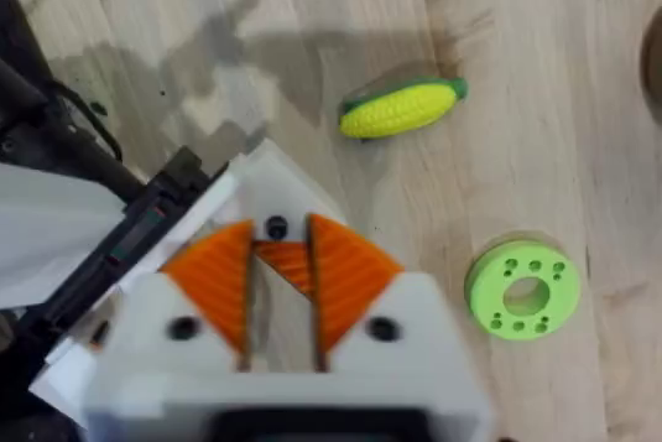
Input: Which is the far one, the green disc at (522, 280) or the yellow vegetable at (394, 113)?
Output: the green disc
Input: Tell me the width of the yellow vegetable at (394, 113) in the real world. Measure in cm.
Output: 3.0 cm
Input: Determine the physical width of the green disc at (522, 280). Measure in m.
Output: 0.089 m
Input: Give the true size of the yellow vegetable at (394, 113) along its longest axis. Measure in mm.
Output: 94 mm
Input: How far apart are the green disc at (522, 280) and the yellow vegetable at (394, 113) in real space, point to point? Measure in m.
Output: 0.196 m
